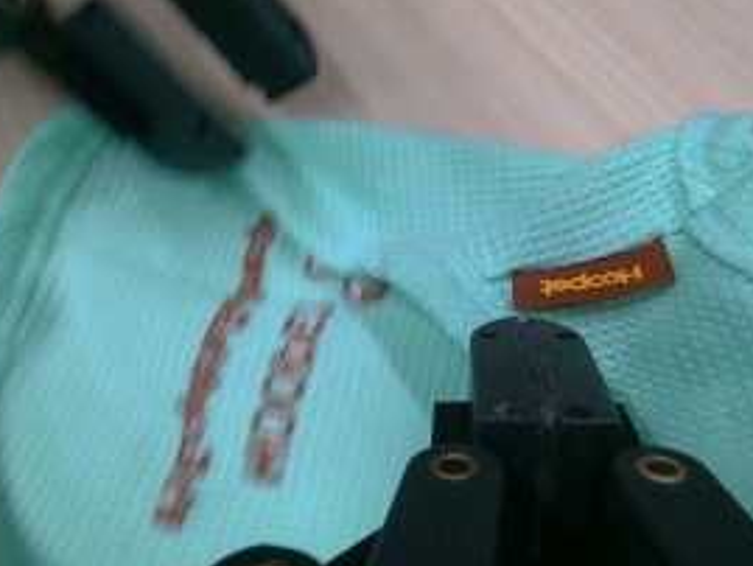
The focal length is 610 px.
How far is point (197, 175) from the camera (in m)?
0.165
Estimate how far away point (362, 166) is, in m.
0.161
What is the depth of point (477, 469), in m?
0.070
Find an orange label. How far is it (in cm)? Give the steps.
Location: (617, 275)
Edges: (512, 298), (671, 261)
Size in pixels = √((671 - 512)² + (298 - 261)²) = 163 px
Real size ≈ 3.2 cm
Depth = focal length · real size / size in pixels = 610 · 3.2 / 163 = 12.0 cm
